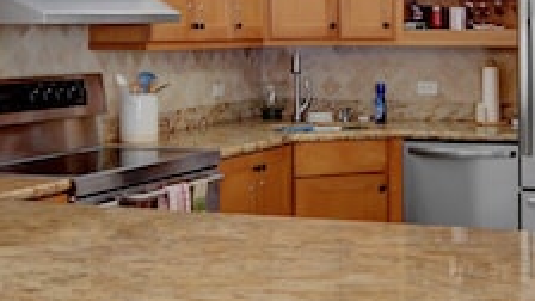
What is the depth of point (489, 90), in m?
5.64
